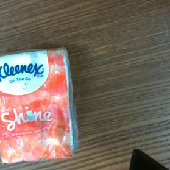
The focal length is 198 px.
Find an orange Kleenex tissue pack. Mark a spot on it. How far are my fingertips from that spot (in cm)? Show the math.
Where the fingertips would meet: pixel (61, 158), depth: about 9.5 cm
Orange Kleenex tissue pack: pixel (31, 104), depth: about 12.4 cm
Ahead = object depth - fingertip depth = 12.4 - 9.5 = 2.9 cm
Right of the fingertips: about -1.9 cm
Down from the fingertips: about -2.3 cm
Total distance = sqrt(ahead^2 + right^2 + down^2) = sqrt(2.9^2 + (-1.9)^2 + (-2.3)^2) = 4.2 cm
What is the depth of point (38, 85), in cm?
12.0
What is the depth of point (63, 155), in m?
0.132
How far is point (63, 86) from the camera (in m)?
0.121
